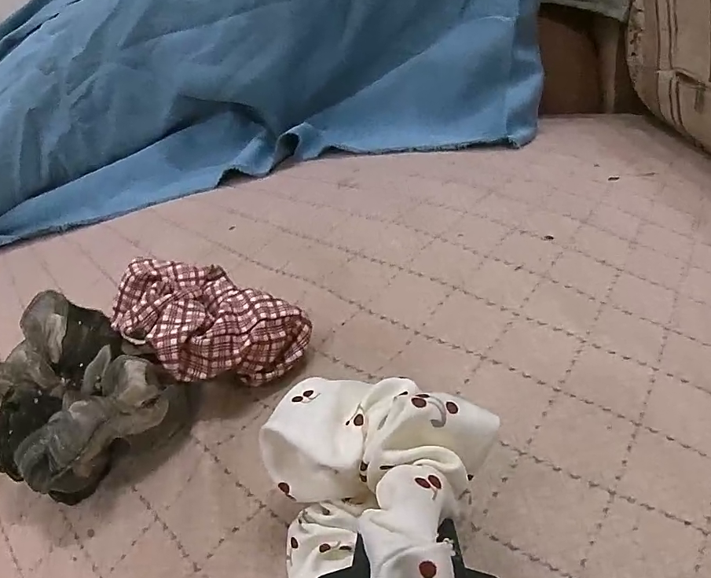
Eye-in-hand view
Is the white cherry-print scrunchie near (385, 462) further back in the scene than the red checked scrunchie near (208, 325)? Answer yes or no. no
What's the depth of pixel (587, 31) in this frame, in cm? roughly 47.5 cm
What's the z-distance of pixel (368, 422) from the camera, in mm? roughly 121 mm
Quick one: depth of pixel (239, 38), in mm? roughly 420 mm
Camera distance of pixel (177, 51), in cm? roughly 42.2 cm
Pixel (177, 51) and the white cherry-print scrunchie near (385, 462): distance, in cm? roughly 46.3 cm
